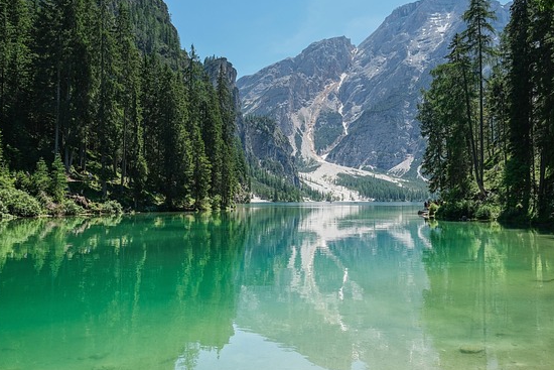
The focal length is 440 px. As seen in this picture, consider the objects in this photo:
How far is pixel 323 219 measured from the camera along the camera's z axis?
56.3m

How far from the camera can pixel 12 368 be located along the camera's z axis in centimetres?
629

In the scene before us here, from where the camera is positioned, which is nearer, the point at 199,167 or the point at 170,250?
the point at 170,250

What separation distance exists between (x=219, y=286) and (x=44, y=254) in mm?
8933

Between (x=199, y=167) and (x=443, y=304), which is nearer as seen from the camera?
(x=443, y=304)

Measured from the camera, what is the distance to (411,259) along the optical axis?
1725 centimetres

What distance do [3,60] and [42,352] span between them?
163 feet

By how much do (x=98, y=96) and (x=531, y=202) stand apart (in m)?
45.5

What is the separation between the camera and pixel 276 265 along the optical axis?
16642mm

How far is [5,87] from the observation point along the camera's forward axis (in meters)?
47.2

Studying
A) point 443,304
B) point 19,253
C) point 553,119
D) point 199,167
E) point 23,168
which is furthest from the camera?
point 199,167

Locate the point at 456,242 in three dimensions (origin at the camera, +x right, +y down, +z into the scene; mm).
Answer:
(9350, 2984, 22422)

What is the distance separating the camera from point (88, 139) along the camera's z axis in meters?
53.2

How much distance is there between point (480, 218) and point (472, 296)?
96.4ft

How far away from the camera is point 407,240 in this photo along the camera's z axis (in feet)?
82.7

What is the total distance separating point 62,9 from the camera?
4809 cm

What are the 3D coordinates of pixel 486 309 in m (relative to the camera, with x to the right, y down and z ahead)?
(4.51, 2.68, 9.31)

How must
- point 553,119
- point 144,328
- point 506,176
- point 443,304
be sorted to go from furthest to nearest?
point 506,176 → point 553,119 → point 443,304 → point 144,328

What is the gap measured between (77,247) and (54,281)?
7.91m

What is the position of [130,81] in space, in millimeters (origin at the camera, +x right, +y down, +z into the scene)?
(-18306, -12990, 55140)

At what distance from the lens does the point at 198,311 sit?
9750 millimetres

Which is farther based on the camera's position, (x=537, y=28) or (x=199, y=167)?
(x=199, y=167)

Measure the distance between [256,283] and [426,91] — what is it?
47645mm
